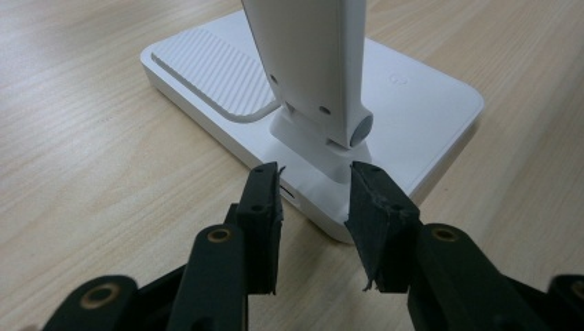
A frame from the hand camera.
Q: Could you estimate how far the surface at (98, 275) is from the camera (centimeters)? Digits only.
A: 11.5
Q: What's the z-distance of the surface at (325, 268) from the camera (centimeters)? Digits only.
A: 11.6
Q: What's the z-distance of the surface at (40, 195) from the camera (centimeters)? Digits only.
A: 13.7
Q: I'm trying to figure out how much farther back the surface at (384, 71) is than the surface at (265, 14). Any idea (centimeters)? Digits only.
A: 9.5
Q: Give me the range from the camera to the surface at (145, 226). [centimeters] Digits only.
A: 12.7
